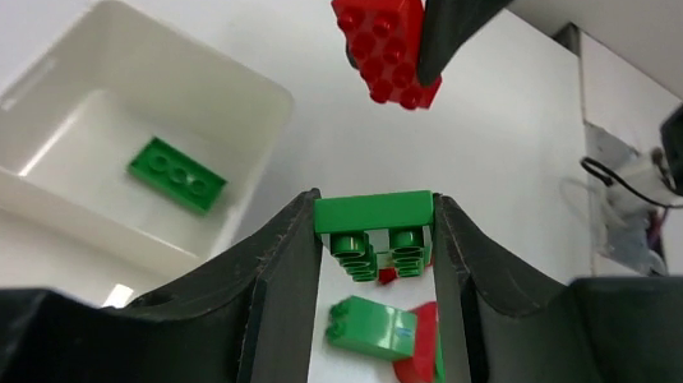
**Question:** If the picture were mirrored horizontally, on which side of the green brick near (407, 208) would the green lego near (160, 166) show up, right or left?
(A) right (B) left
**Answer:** (A)

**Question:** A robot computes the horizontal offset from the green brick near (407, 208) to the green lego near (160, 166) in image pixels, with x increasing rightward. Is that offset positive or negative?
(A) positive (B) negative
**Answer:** (B)

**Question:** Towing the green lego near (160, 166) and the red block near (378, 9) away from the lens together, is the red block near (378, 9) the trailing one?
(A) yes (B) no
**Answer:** (A)

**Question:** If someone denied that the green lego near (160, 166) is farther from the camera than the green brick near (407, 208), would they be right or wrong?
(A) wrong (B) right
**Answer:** (A)

